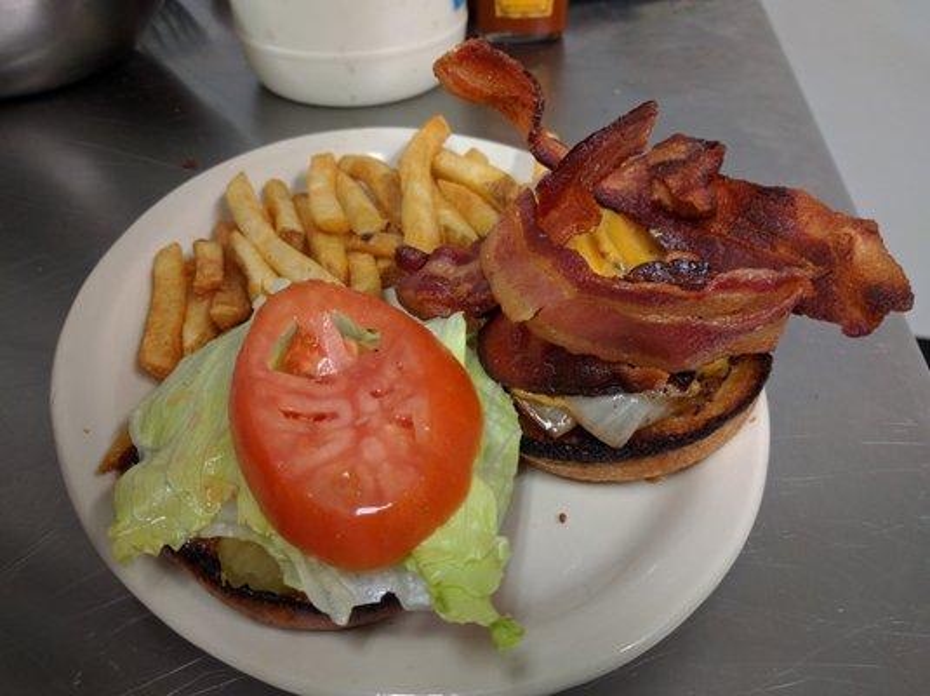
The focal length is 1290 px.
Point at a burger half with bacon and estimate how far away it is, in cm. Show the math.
Pixel: (652, 287)
Endpoints: (402, 249), (868, 333)
Apparent span = √((868 - 402)² + (333 - 249)²) = 474 px
Actual span ≈ 17.6 cm
Distance = focal length × actual span / apparent span = 1290 × 17.6 / 474 = 47.9 cm
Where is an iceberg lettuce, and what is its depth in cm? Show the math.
Pixel: (225, 503)
Endpoints: (141, 458), (506, 542)
Apparent span = √((506 - 141)² + (542 - 458)²) = 375 px
Actual span ≈ 12.3 cm
Distance = focal length × actual span / apparent span = 1290 × 12.3 / 375 = 42.3 cm
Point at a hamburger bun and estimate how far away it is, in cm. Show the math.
Pixel: (251, 597)
Endpoints: (108, 468), (362, 625)
Apparent span = √((362 - 108)² + (625 - 468)²) = 299 px
Actual span ≈ 9.7 cm
Distance = focal length × actual span / apparent span = 1290 × 9.7 / 299 = 41.8 cm
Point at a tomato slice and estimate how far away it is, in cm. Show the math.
Pixel: (352, 427)
Endpoints: (289, 287), (407, 552)
Apparent span = √((407 - 289)² + (552 - 287)²) = 290 px
Actual span ≈ 9.2 cm
Distance = focal length × actual span / apparent span = 1290 × 9.2 / 290 = 40.9 cm
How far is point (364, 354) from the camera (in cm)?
42.7
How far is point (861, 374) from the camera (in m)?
0.595
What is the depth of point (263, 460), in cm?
40.0
